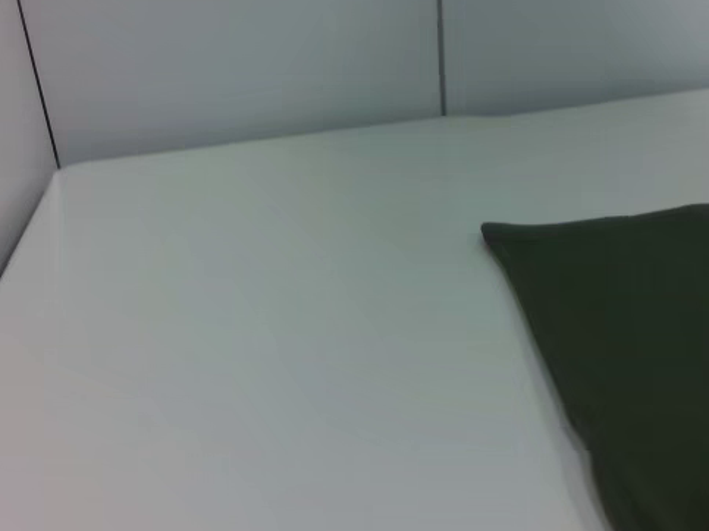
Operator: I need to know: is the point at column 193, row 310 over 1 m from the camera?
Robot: No
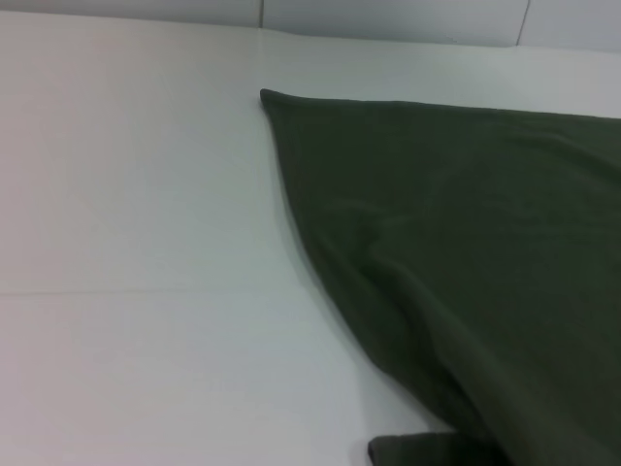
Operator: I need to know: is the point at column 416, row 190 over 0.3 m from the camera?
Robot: Yes
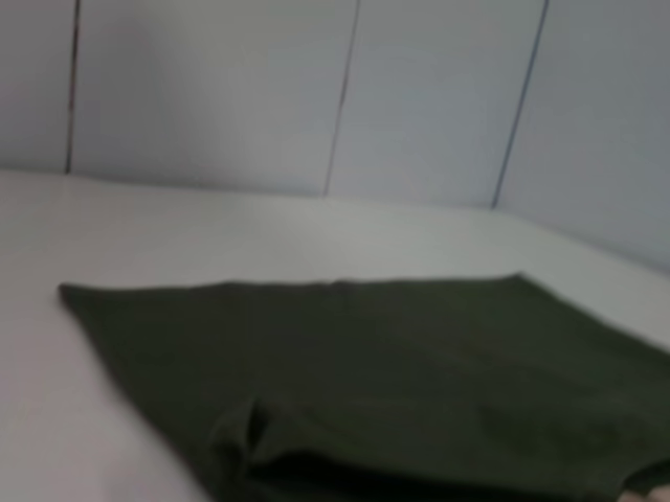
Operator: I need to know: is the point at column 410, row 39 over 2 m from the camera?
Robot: No
